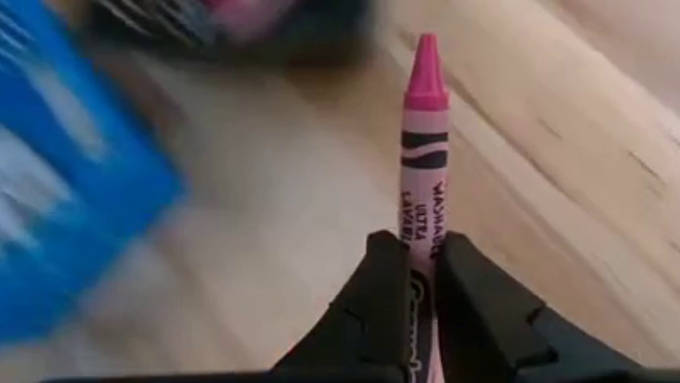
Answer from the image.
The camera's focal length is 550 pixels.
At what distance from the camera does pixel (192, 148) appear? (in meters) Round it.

Around 0.23 m.

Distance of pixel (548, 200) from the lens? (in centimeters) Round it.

Around 18 cm.

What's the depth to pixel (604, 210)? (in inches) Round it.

Around 7 in.

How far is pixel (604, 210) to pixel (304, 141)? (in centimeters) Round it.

Around 11 cm.

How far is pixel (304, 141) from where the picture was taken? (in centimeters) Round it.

Around 22 cm.

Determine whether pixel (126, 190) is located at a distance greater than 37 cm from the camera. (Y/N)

N.

